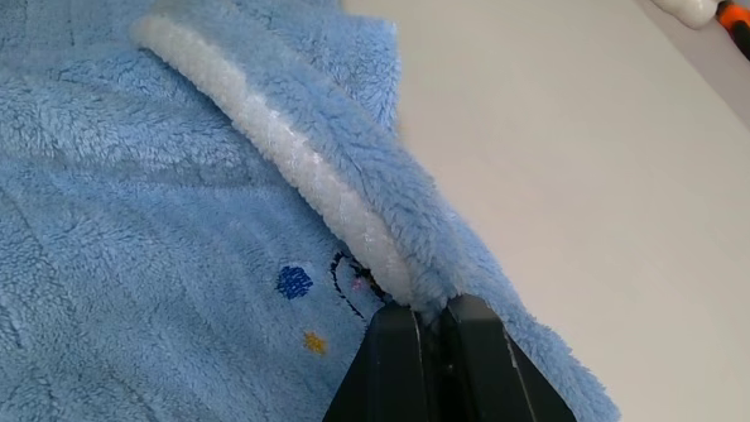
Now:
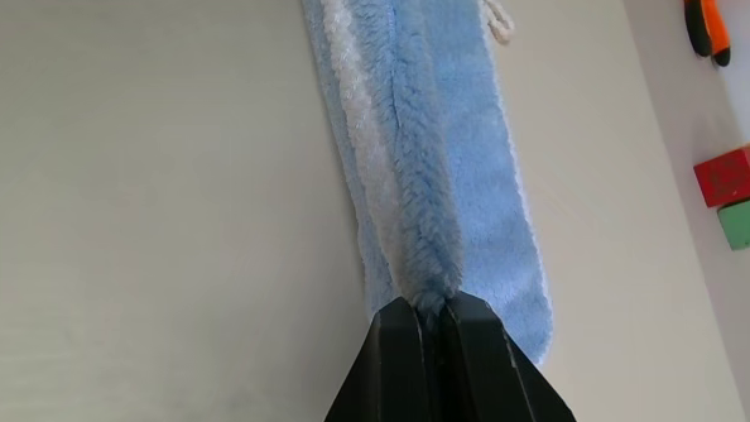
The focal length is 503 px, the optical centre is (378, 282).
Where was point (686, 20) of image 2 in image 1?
[739, 48]
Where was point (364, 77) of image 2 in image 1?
moved
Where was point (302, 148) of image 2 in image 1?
hidden
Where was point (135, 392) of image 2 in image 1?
out of view
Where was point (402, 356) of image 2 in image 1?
on the gripper
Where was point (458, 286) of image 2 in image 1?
moved
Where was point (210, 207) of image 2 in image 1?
out of view
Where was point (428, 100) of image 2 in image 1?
moved
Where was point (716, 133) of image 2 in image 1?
out of view
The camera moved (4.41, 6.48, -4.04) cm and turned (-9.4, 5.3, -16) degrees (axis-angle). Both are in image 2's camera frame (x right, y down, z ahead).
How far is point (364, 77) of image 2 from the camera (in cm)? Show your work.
Match in image 1: it moved, so can't triangulate
Depth by eye ≈ 10.3 cm
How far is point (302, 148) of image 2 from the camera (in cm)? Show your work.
Match in image 1: hidden, so can't triangulate
Depth by eye ≈ 19.1 cm
